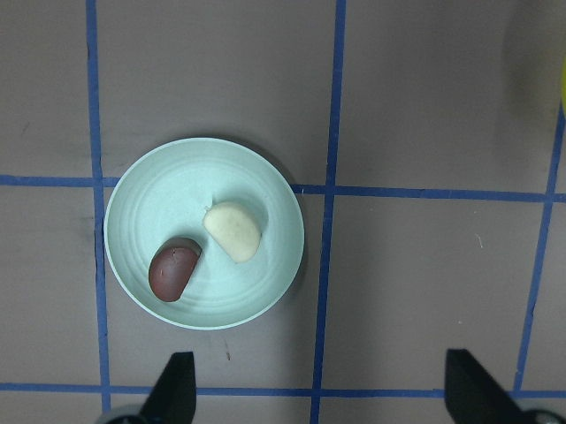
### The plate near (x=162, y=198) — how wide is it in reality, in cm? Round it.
~20 cm

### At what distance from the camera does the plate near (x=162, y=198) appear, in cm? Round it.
~43 cm

